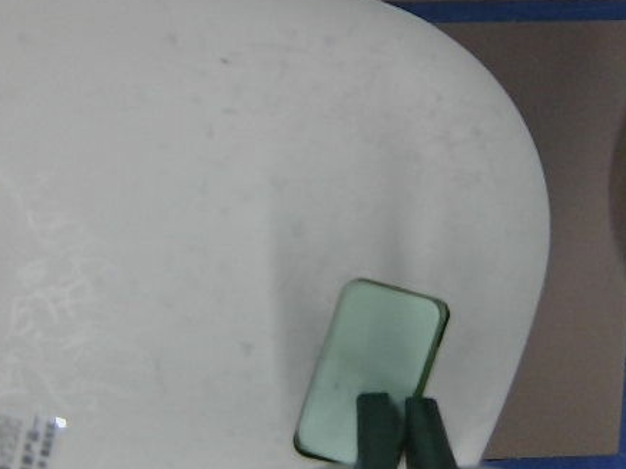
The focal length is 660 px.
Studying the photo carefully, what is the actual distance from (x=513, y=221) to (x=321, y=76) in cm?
5.2

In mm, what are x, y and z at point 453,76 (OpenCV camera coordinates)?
(30, -34, 138)

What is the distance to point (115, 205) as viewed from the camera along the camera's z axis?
0.454 ft

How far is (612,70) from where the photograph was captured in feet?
0.996

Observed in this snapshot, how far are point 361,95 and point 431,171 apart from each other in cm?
2.2

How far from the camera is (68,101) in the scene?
5.28 inches

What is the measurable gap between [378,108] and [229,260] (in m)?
0.044

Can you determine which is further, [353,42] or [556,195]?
[556,195]

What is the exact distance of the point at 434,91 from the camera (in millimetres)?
136

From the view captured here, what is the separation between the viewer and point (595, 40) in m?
0.301

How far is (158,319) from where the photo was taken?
0.144m

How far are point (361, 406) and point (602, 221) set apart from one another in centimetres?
21.9

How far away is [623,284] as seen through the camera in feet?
1.077

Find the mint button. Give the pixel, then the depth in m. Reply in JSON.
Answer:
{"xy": [367, 357], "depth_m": 0.146}

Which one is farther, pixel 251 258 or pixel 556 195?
pixel 556 195

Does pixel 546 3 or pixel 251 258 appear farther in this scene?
pixel 546 3

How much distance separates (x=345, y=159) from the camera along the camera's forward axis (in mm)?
136

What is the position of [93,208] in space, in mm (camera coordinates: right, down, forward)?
(-45, -5, 139)
